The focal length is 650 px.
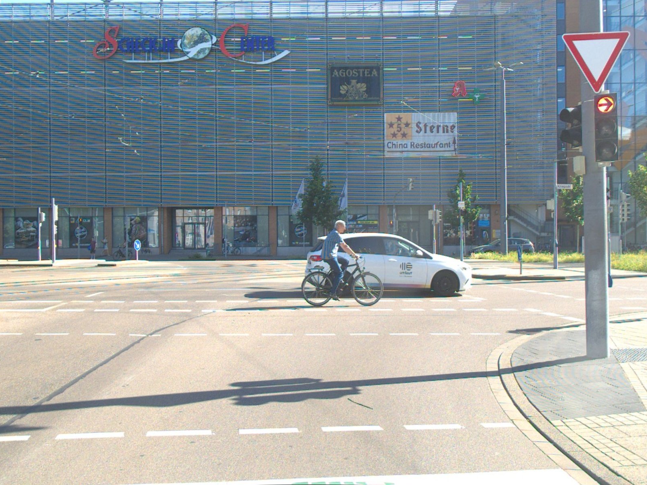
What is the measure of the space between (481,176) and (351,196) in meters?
12.6

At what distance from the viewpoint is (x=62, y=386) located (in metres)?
6.56

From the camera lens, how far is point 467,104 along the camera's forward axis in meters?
62.8

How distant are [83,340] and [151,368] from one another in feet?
7.87

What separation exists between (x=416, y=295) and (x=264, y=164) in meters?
47.6

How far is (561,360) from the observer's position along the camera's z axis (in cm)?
820

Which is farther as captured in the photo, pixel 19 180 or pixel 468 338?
pixel 19 180

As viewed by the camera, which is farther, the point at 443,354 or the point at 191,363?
the point at 443,354

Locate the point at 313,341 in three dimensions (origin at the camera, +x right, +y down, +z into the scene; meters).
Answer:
(-0.16, 1.41, 9.75)

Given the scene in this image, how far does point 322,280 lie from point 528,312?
4.34m

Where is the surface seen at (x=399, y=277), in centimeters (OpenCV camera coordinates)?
(193, 84, 1659)

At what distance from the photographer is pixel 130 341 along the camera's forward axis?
9.33 m

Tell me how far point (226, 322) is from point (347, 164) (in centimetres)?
5215

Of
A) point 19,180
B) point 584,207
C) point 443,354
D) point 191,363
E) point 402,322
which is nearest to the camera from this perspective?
point 191,363

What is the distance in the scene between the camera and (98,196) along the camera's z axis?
2467 inches

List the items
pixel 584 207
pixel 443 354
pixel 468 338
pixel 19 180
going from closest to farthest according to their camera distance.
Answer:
pixel 443 354
pixel 468 338
pixel 584 207
pixel 19 180

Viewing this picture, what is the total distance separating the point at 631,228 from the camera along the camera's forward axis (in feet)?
220

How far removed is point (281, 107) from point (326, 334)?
54240mm

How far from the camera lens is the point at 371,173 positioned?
2480 inches

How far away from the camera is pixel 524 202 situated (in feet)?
213

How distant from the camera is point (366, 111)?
62.8 metres

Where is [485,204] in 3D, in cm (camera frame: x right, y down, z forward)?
(1565, -347, 6349)

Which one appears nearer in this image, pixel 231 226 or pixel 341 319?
pixel 341 319
